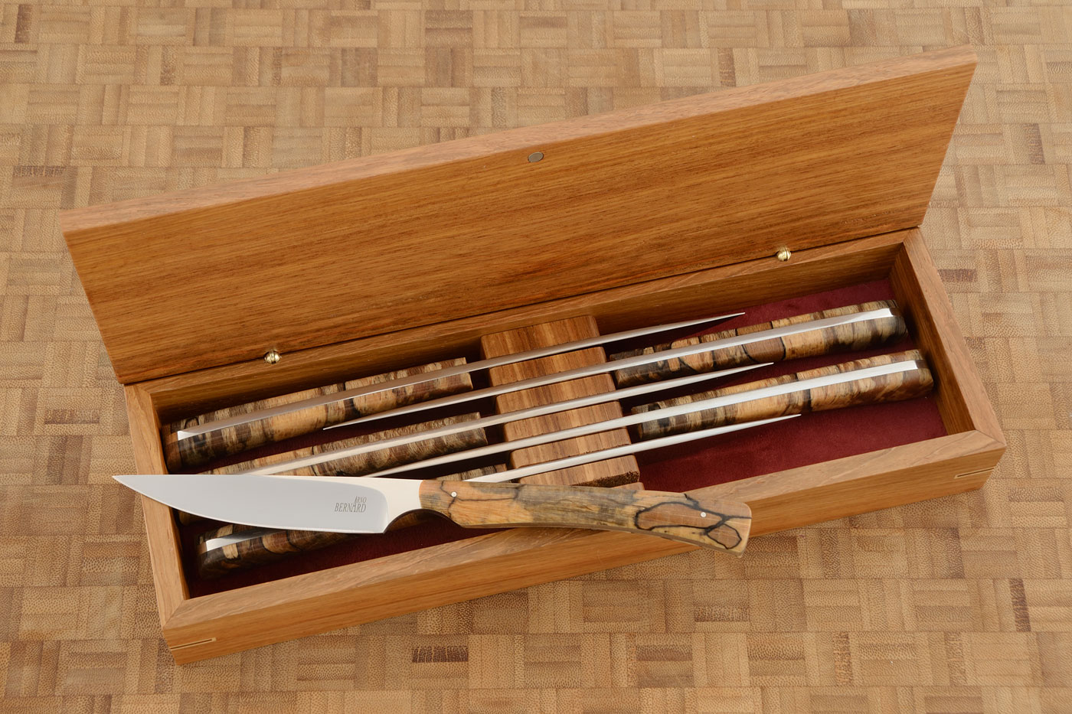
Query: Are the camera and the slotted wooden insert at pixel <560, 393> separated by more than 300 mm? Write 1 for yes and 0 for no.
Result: 1
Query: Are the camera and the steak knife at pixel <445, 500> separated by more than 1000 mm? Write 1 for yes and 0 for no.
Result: 0
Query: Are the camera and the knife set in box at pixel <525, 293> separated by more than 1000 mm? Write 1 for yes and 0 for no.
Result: 0
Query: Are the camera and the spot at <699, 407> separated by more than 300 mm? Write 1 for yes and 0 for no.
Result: 1
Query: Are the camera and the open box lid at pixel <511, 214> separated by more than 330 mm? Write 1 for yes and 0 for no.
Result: 1
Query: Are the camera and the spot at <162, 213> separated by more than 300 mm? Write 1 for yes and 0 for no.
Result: 1
